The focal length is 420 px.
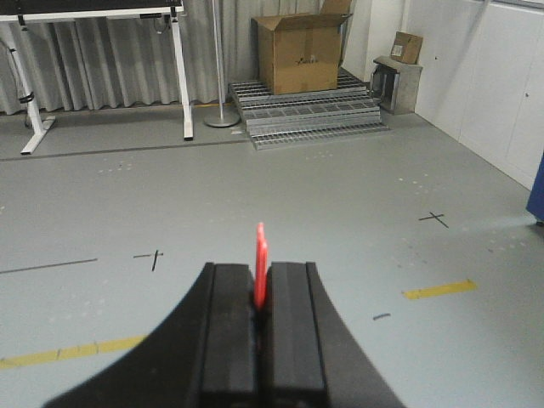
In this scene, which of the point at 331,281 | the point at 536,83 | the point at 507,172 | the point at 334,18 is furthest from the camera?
the point at 334,18

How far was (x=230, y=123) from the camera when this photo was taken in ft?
9.785

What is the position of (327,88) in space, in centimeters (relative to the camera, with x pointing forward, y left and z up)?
(299.9, -47.2, 68.4)

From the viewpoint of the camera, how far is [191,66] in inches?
128.52

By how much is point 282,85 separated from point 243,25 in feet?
2.327

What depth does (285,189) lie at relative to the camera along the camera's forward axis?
2164 mm

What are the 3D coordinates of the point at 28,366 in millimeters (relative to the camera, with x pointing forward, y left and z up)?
(1250, 690, -541)

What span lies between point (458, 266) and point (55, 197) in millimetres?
1880

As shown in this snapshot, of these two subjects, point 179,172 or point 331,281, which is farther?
point 179,172

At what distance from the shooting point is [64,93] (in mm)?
3161

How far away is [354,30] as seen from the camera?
341.7 cm

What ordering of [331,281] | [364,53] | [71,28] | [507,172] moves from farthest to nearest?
[364,53], [71,28], [507,172], [331,281]

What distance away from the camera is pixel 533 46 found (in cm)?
201.2

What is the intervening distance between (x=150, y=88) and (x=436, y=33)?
2094 millimetres

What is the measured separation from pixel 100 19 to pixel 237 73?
1.070 meters

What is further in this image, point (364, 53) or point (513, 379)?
point (364, 53)

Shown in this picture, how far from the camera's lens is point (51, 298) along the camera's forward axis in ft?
4.920

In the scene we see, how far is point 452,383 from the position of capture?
3.888ft

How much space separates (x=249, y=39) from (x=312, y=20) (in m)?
0.792

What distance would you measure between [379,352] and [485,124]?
1.703 metres

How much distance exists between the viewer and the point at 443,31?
2.719 m

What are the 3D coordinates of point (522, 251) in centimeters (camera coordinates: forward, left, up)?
(169.7, -104.7, -26.8)

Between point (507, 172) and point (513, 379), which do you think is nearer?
point (513, 379)
